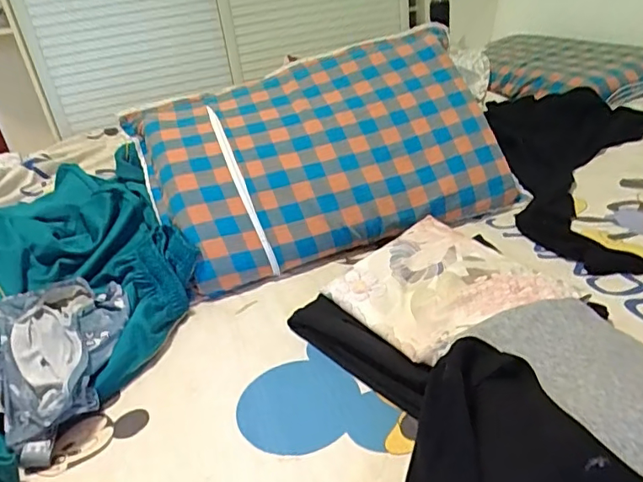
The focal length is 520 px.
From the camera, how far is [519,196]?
0.963m

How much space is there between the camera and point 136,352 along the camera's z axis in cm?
66.7

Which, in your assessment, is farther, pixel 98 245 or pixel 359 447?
pixel 98 245

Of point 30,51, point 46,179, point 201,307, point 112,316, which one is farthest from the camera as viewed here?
point 30,51

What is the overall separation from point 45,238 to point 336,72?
62.5 centimetres

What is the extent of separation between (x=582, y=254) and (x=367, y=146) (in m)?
0.387

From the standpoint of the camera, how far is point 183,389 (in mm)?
634

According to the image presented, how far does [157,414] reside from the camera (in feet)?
1.989

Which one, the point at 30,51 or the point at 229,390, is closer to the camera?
the point at 229,390

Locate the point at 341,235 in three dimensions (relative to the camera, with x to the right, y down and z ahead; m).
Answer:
(0.033, -0.009, 0.858)

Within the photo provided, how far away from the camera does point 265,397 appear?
617 mm

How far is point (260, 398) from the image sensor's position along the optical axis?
614mm

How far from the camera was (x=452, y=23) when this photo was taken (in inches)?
92.90

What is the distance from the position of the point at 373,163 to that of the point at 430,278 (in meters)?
0.296

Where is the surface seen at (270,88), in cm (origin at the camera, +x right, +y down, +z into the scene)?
(-9.9, -29.4, 100.4)

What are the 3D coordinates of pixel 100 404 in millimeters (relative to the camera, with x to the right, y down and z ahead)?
(-265, 196, 626)

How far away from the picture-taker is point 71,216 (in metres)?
0.894

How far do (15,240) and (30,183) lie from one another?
0.516m

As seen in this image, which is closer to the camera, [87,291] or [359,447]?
[359,447]

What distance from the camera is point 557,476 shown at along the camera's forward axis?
1.095 ft

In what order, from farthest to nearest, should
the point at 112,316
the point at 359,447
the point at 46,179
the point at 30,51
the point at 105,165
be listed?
the point at 30,51, the point at 105,165, the point at 46,179, the point at 112,316, the point at 359,447

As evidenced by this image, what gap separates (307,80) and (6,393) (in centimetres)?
70.4

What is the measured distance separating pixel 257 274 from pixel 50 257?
33.2cm
